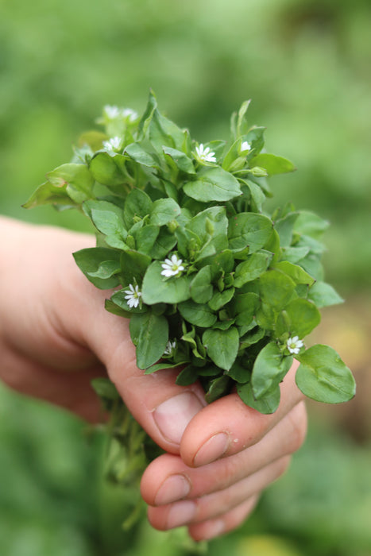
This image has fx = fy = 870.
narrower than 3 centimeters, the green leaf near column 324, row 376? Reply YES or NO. YES.
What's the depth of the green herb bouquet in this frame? Approximately 26.6 centimeters.
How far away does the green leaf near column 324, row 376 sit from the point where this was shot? Roughly 26.6 centimeters.
